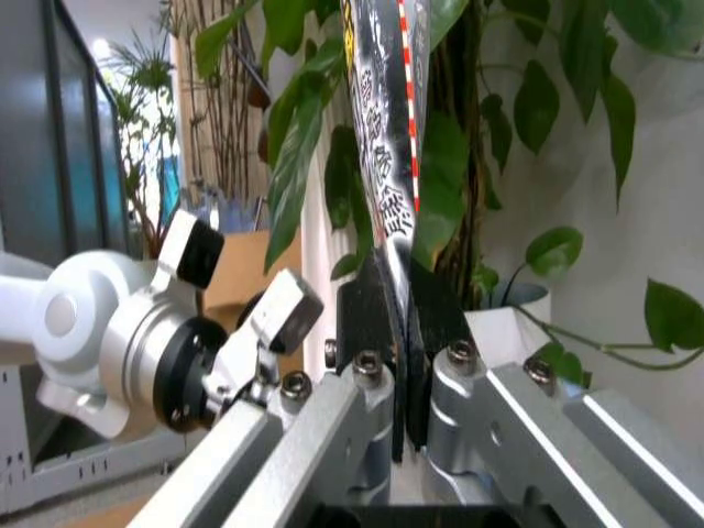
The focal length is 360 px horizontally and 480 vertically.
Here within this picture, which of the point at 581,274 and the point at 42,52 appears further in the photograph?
the point at 42,52

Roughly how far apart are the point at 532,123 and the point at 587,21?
272mm

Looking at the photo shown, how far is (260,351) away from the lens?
26.6 centimetres

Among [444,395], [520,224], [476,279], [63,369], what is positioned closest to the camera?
[444,395]

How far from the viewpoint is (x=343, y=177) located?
806mm

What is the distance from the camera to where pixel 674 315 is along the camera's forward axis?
0.392 m

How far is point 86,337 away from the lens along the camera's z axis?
0.290 m

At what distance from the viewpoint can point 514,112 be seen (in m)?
0.784

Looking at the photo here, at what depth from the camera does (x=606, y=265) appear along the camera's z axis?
801 millimetres

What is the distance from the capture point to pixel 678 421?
70.8 centimetres

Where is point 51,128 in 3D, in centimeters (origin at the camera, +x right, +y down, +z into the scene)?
(-124.2, -43.7, 145.8)

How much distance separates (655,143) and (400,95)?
0.856 meters

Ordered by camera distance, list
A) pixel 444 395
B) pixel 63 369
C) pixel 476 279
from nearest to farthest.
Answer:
pixel 444 395
pixel 63 369
pixel 476 279

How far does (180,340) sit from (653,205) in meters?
0.889

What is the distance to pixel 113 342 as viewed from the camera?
0.925 feet

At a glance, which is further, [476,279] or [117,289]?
[476,279]

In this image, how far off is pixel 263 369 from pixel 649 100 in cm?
86.0

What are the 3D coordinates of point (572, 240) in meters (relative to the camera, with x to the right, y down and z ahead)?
(0.321, -0.030, 0.508)

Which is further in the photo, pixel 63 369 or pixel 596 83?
pixel 596 83

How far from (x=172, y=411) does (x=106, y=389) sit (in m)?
0.068

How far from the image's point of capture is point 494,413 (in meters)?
0.077

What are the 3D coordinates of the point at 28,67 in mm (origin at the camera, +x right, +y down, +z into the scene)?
(-1184, -553, 1292)

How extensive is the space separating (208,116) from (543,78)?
5.854 feet
